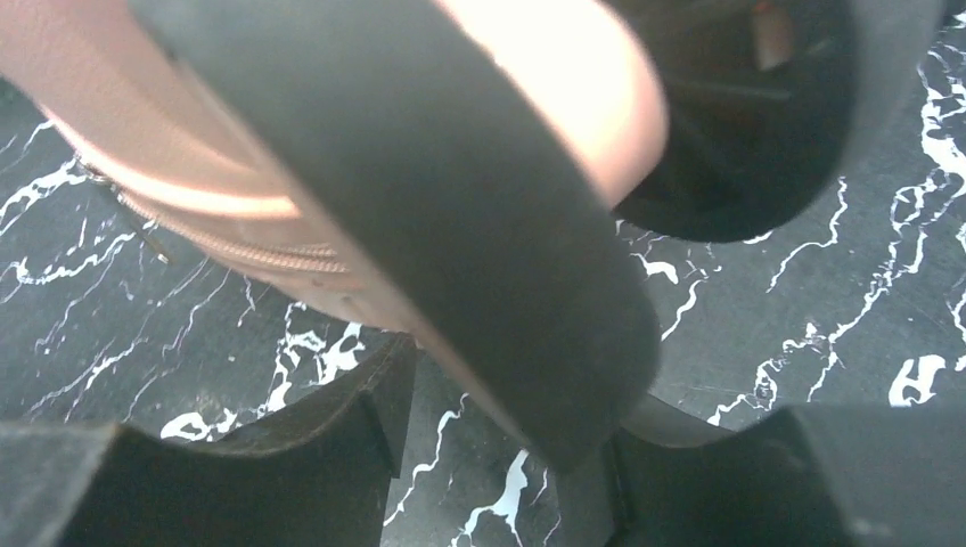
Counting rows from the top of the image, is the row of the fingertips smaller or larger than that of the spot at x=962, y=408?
smaller
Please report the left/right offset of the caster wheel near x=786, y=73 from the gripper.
right by 27 millimeters
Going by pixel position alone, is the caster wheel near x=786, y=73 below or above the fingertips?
above
